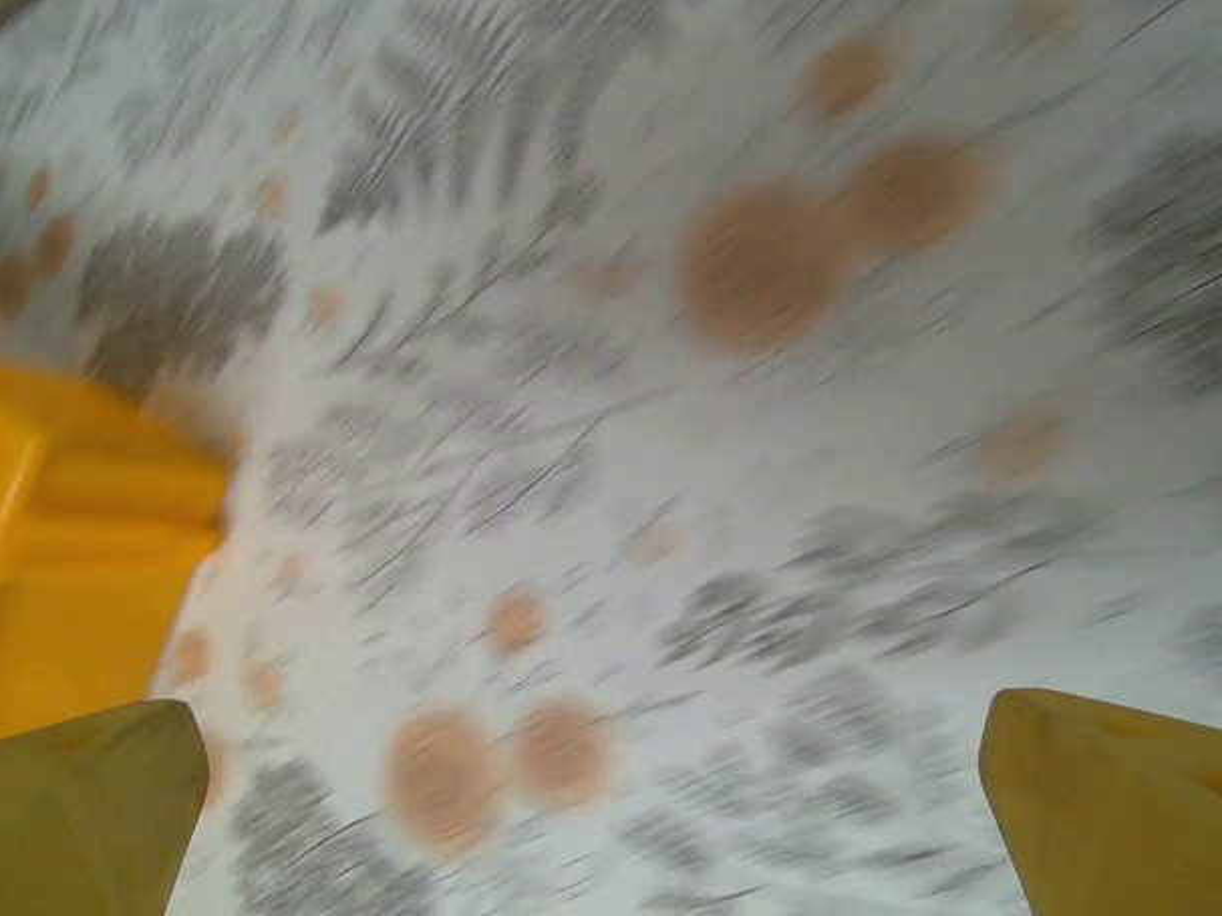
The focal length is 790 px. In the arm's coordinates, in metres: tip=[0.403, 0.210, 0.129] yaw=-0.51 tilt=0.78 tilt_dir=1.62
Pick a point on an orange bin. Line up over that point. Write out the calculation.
Orange bin: pixel (75, 508)
Spot straight below the gripper: (803, 659)
Offset right in the picture ≈ -0.200 m
Offset up in the picture ≈ 0.044 m
Picture right, in the arm's axes = (cos(yaw), sin(yaw)) = (cos(-0.51), sin(-0.51)) = (0.873, -0.488)
Picture up, in the arm's axes = (-sin(yaw), cos(yaw)) = (0.488, 0.873)
Move = offset right × picture right + offset up × picture up = -0.200 × (0.873, -0.488) + 0.044 × (0.488, 0.873) = (-0.153, 0.136) m
New position = tip + move = (0.403, 0.210) + (-0.153, 0.136) = (0.250, 0.346) m
Distance to move = √((-0.153)² + 0.136²) = 0.205 m
Lined up to begin with (within 0.02 m)? 0.205 ≥ 0.02, so no
